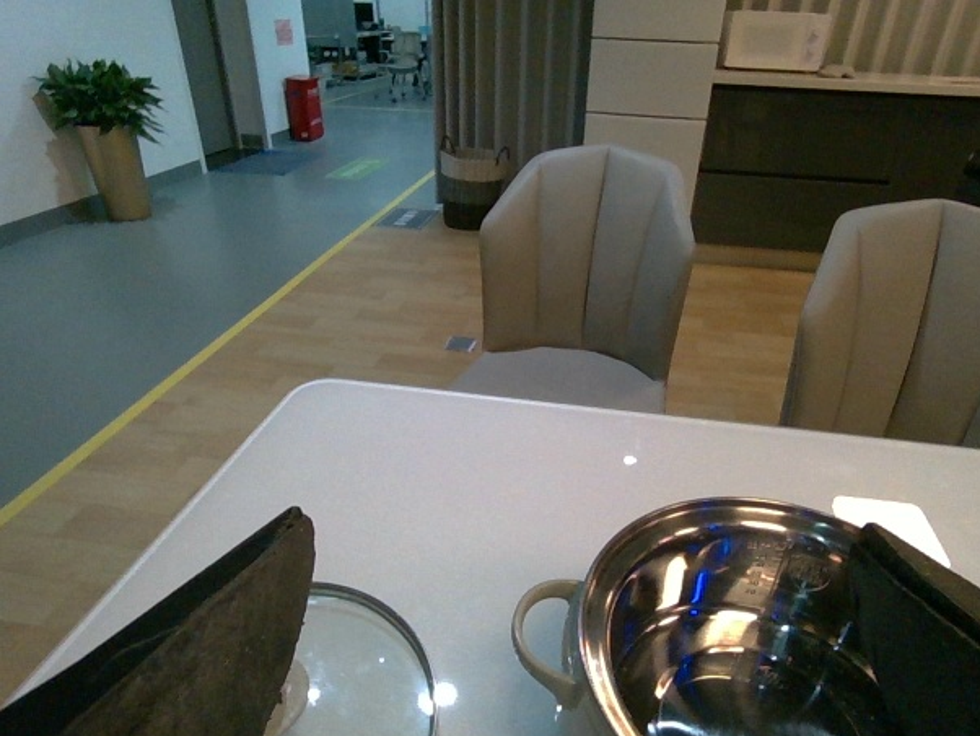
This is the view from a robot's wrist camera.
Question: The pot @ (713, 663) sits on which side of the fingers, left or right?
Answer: right

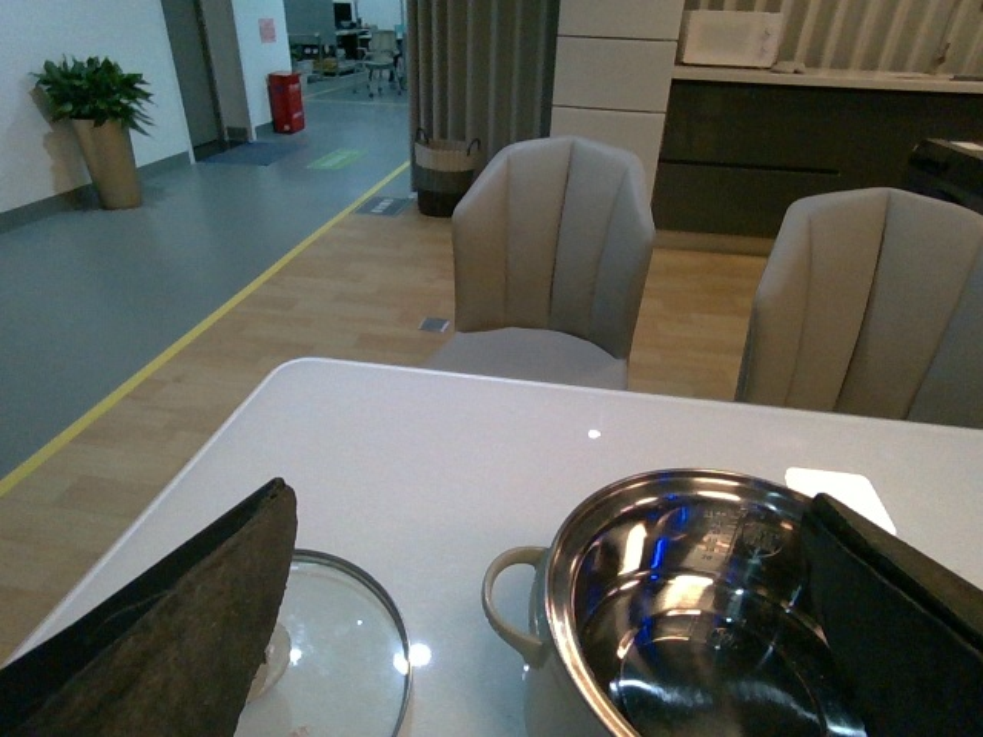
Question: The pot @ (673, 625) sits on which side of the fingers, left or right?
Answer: right

